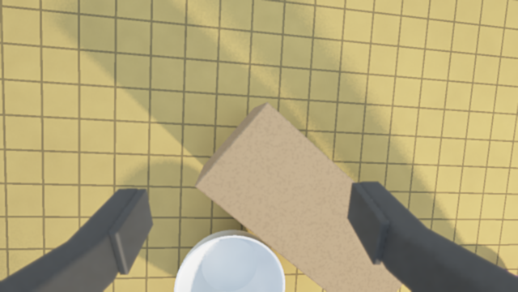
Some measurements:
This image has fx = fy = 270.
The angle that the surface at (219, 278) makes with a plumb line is 90 degrees.
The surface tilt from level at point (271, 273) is 61 degrees.
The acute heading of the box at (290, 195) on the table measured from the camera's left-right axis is 41 degrees.
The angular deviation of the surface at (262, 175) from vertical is 90 degrees.
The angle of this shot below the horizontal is 81 degrees.
